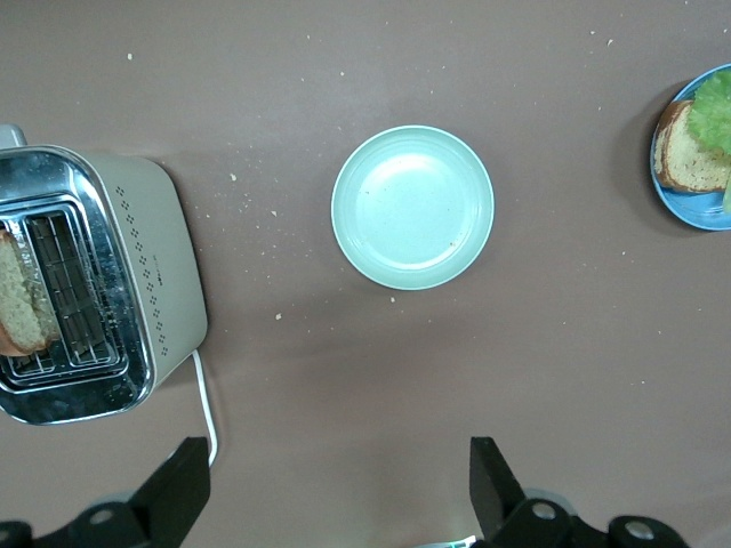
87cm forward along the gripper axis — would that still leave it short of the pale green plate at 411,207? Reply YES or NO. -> NO.
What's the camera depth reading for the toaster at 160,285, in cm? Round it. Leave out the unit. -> 45
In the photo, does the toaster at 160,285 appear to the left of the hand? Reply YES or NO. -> YES.
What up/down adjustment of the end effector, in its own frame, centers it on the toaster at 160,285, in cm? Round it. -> 3 up
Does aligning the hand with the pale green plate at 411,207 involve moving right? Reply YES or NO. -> YES.
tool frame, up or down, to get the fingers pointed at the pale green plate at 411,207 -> up
